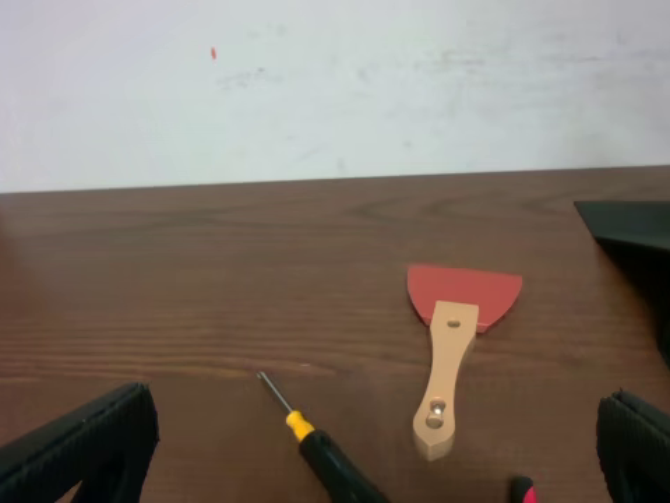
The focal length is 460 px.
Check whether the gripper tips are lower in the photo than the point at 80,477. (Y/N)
N

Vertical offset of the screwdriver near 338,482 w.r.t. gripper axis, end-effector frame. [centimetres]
down by 14.2

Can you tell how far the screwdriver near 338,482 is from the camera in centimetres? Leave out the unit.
23.9

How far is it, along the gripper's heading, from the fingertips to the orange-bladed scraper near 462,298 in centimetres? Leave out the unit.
24.0

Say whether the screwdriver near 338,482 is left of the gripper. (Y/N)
Y

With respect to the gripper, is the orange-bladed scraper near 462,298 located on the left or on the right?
right

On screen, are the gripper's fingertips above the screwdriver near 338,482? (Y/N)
Y

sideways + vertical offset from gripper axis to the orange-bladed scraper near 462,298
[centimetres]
right by 6.6 / down by 12.0

